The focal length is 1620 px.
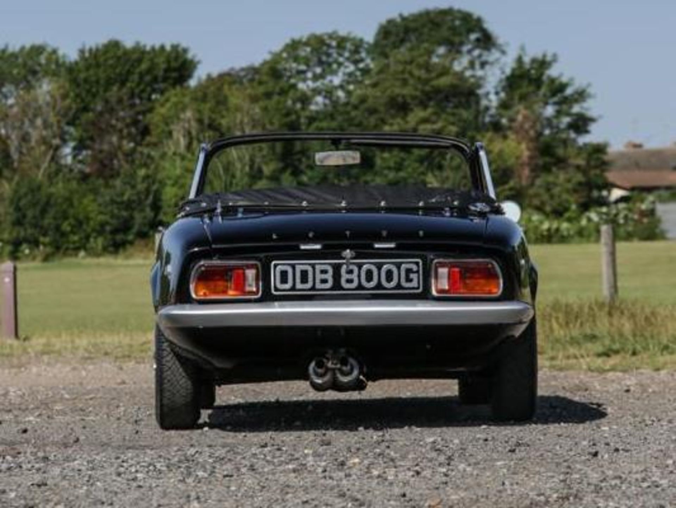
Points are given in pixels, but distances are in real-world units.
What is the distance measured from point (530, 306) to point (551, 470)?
1.62 m

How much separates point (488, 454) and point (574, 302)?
10857mm

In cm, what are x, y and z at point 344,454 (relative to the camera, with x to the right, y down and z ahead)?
(3, 82, 658)

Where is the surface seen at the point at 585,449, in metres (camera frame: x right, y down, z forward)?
(1.02, 0.81, 6.70)

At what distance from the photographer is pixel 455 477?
5887 mm

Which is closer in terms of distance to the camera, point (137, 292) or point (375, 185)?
point (375, 185)

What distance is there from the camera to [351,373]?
24.8 feet

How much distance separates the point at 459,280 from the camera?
7.44 m

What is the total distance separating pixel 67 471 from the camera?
615cm

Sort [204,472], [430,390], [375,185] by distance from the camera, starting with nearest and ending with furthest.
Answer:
[204,472] < [375,185] < [430,390]

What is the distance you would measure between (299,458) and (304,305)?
107cm

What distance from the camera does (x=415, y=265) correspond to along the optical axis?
7441mm

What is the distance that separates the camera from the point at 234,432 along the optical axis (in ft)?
26.2

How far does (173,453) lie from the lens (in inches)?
263

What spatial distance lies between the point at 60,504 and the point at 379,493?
107 centimetres

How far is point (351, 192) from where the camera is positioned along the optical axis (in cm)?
896

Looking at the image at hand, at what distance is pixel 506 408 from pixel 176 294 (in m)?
1.77

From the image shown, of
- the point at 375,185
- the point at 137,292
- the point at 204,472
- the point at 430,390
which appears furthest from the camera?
the point at 137,292

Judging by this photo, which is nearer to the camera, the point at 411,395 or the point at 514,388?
the point at 514,388

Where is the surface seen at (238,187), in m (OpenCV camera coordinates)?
(-4.15, -2.79, 67.81)

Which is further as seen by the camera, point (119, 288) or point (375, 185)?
point (119, 288)

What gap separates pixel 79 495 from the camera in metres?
5.55

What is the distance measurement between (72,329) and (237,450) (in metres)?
16.2
